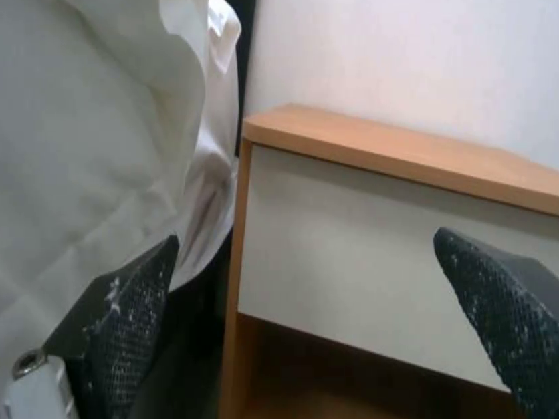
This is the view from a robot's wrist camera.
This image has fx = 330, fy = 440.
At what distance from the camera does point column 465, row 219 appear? That's 12.5 inches.
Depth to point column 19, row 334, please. It's 5.3 inches away.
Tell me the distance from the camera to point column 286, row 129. It's roughly 12.9 inches from the lens.
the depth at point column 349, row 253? Maybe 13.6 inches.
